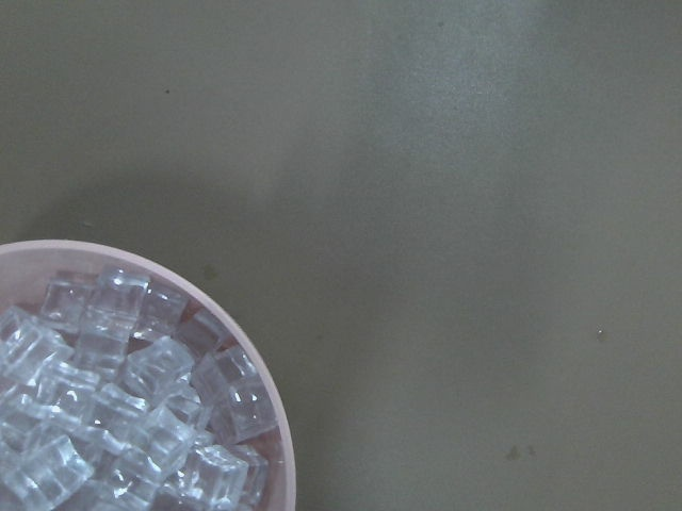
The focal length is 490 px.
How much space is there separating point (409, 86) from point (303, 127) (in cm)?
7.1

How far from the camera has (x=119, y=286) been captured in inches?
9.43

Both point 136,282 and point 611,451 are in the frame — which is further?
point 611,451

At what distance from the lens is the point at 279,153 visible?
30.2cm

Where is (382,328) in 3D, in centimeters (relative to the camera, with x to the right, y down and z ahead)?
(2.4, 4.5, 29.6)

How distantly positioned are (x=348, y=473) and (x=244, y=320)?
0.358ft

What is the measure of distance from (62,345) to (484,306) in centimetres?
23.0

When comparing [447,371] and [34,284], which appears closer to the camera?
[34,284]

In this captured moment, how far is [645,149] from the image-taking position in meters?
0.302

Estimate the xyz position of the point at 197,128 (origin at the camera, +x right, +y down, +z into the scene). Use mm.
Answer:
(-89, -78, 304)

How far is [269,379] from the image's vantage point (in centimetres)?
20.0

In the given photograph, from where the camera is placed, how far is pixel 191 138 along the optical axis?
0.303m

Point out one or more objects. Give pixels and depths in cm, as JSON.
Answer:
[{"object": "ice", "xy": [118, 421], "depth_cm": 23.2}]

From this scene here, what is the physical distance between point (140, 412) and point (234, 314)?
0.080m

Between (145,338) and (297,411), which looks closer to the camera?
(145,338)

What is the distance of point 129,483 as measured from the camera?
22.8cm

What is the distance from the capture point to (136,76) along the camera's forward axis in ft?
1.003

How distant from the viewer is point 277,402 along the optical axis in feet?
0.652
